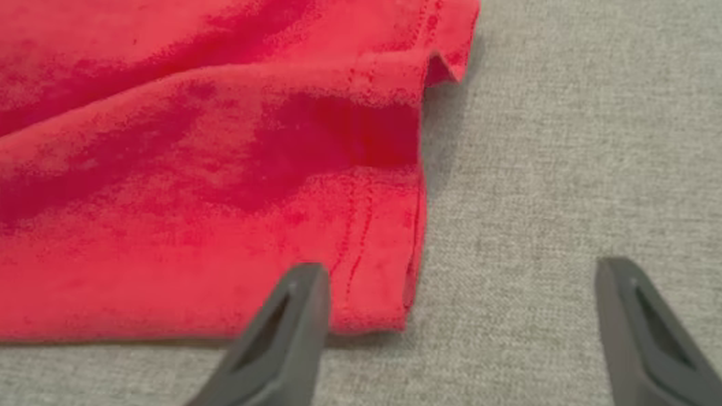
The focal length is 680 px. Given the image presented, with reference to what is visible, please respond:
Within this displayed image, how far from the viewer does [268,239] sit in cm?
16.4

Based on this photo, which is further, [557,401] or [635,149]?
[635,149]

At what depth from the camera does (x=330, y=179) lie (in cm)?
17.1

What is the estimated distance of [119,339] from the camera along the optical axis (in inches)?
6.43

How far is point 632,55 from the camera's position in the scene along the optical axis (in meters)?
0.207

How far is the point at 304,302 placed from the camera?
10.0 cm

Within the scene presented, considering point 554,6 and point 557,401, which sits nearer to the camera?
point 557,401

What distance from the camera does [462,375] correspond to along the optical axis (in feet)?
0.452

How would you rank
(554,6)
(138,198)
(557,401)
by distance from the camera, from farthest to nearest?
1. (554,6)
2. (138,198)
3. (557,401)

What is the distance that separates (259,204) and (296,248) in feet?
0.057

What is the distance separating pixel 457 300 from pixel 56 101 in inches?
4.64

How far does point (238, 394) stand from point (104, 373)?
0.088 metres

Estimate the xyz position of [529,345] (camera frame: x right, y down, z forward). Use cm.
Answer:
(3.6, 3.0, 14.0)

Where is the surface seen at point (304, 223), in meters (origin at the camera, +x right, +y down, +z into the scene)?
(-0.013, 0.005, 0.166)

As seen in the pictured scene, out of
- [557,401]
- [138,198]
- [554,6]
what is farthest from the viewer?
[554,6]

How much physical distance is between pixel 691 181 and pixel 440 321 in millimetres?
75

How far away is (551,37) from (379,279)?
11.7cm

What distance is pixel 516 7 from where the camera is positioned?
241mm

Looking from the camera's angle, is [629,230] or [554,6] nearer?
[629,230]

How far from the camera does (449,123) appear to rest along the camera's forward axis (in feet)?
0.643

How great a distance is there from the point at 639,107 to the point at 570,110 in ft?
0.064

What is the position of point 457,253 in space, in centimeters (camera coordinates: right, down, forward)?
(2.3, 1.2, 16.1)

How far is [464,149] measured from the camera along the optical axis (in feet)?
0.613
